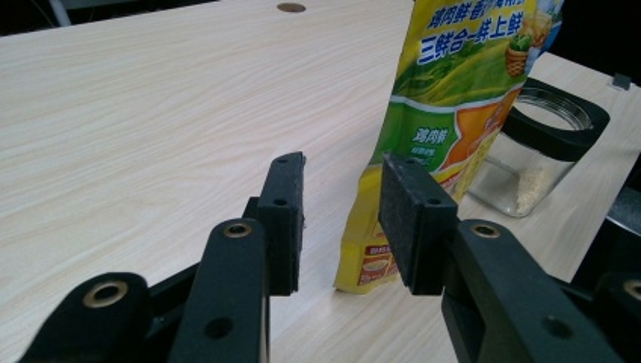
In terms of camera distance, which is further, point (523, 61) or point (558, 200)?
point (558, 200)

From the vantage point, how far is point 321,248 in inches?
9.10

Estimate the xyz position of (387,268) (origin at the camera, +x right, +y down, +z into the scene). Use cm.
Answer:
(4.0, 5.1, 19.4)

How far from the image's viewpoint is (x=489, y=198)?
0.879 feet

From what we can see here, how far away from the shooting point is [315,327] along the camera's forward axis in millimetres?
193

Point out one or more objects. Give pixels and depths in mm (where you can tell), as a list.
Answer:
- glass jar [545,152]
- pouch [454,91]: 128 mm

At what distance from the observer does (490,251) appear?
6.7 cm

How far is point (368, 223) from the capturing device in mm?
163

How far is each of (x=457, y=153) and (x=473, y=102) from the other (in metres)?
0.023

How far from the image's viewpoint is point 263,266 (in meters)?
0.064

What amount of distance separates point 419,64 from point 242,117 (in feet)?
0.793

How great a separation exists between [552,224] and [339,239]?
18.1 centimetres

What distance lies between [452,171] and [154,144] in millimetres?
250

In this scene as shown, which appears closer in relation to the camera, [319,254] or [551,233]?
[319,254]

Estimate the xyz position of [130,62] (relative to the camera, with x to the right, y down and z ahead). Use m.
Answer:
(-0.222, -0.139, 0.381)

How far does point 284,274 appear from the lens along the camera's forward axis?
8.5 centimetres

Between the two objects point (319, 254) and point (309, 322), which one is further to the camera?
point (319, 254)

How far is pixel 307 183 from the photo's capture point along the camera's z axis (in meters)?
0.274
